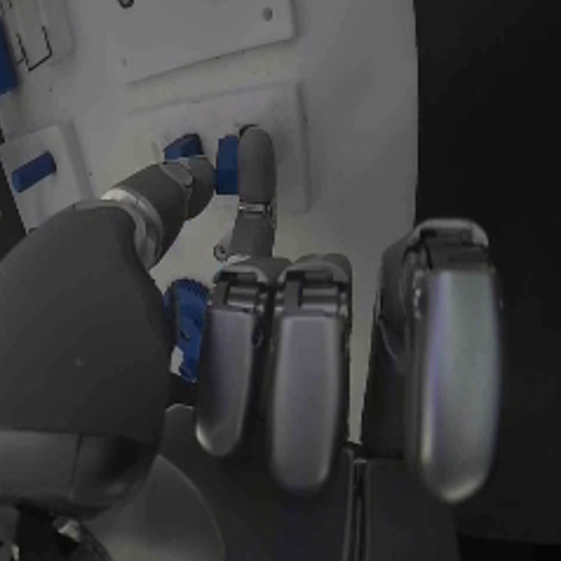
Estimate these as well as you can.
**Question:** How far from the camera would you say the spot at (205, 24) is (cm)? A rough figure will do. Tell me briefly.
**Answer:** 12 cm.

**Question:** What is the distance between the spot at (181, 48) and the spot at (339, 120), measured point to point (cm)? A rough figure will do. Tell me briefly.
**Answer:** roughly 8 cm

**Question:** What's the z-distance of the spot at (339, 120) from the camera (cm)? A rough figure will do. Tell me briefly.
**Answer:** Close to 14 cm.

